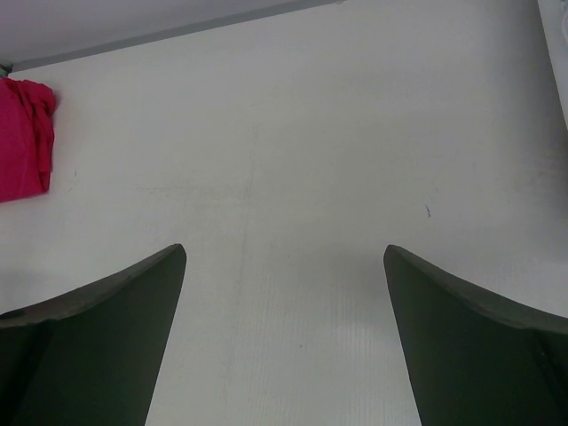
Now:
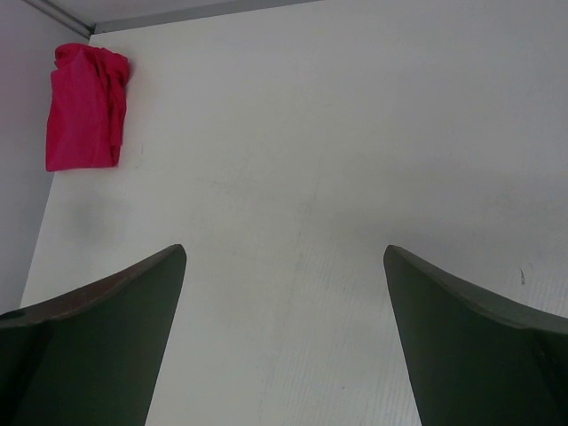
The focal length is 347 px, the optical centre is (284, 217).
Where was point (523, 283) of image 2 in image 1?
[429, 216]
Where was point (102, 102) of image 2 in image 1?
[28, 130]
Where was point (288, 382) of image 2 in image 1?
[249, 356]
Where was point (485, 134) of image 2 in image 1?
[381, 108]
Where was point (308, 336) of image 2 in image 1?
[262, 308]
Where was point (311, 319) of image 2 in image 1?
[263, 291]
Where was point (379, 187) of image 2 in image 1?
[305, 164]
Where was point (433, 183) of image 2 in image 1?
[348, 152]
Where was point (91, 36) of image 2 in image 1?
[9, 74]
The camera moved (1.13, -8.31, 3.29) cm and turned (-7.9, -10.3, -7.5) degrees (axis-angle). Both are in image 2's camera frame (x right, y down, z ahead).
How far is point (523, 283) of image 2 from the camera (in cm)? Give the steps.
Match in image 1: (429, 216)
Lens distortion: small
Corrected for the turn = (429, 216) rotated by (7.9, 10.3, 7.5) degrees = (512, 191)
Disparity in y = 191 - 283 = -92 px
Pixels from centre = 191 - 217 = -26 px
Depth = (focal length * move down - pixels from centre * move ahead) / disparity = (347 * (-8.31) - (-26) * 3.29) / (-92) = (-2883.57 - (-85.54)) / (-92) = -2798.03 / (-92) = 30.4 cm
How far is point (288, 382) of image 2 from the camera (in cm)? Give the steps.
Match in image 1: (249, 356)
Lens distortion: small
Corrected for the turn = (249, 356) rotated by (7.9, 10.3, 7.5) degrees = (298, 301)
Disparity in y = 301 - 382 = -81 px
Pixels from centre = 301 - 217 = 84 px
Depth = (focal length * move down - pixels from centre * move ahead) / disparity = (347 * (-8.31) - 84 * 3.29) / (-81) = (-2883.57 - 276.36) / (-81) = -3159.93 / (-81) = 39.0 cm
